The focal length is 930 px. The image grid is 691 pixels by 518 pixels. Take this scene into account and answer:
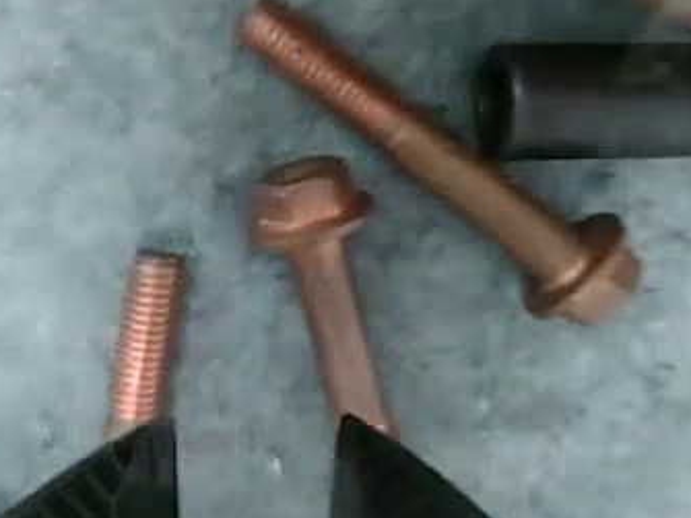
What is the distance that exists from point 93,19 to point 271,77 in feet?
0.10

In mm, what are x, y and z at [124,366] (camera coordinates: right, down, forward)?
(-36, 18, 149)

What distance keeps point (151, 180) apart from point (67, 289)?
2.3cm

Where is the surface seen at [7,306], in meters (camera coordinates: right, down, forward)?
(-0.056, 0.008, 0.150)

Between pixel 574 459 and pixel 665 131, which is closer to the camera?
pixel 665 131

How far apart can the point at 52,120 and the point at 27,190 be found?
0.040ft

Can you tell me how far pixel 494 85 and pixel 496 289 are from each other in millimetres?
37

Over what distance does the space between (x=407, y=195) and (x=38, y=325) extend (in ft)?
0.22

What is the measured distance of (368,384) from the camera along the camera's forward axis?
15.5 centimetres

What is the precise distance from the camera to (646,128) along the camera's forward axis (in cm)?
15.1

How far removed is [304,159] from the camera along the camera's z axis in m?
0.15

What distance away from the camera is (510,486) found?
0.18 m

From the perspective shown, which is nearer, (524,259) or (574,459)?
(524,259)

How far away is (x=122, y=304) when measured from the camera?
0.504 feet

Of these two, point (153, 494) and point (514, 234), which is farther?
point (514, 234)

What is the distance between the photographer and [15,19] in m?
0.14

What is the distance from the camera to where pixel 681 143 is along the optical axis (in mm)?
153

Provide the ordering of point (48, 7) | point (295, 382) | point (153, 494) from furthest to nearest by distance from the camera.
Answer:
point (295, 382), point (48, 7), point (153, 494)

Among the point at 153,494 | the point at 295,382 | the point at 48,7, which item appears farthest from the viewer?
the point at 295,382

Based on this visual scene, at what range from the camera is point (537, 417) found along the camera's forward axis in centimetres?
17.4

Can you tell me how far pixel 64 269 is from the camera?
0.15 meters

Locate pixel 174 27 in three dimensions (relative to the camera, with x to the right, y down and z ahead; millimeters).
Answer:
(-27, -37, 147)

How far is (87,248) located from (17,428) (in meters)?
0.03
